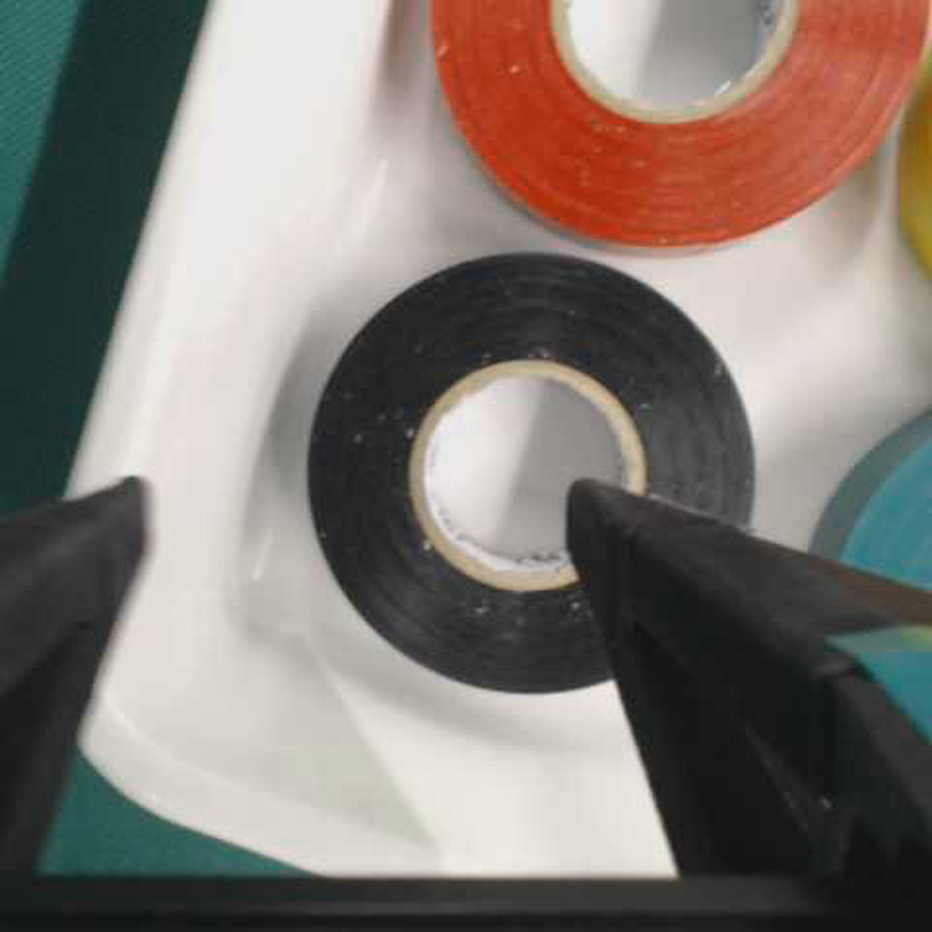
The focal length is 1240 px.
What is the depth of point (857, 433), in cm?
20.5
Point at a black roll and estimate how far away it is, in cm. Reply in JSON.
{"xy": [567, 311], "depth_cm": 19.1}
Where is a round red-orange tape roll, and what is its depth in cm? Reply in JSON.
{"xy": [610, 169], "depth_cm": 19.3}
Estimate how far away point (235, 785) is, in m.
0.193
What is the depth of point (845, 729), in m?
0.087
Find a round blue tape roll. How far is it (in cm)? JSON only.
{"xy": [892, 523], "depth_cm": 19.1}
